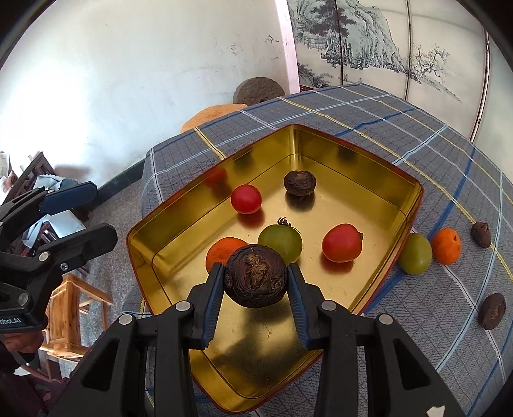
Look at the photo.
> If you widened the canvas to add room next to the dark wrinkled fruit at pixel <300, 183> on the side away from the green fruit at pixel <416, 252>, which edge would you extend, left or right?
Left
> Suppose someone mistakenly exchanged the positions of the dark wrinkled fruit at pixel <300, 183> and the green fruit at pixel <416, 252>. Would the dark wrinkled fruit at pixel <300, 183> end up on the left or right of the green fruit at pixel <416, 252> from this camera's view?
Right
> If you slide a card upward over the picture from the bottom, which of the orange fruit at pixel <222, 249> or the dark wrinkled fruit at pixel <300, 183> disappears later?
The dark wrinkled fruit
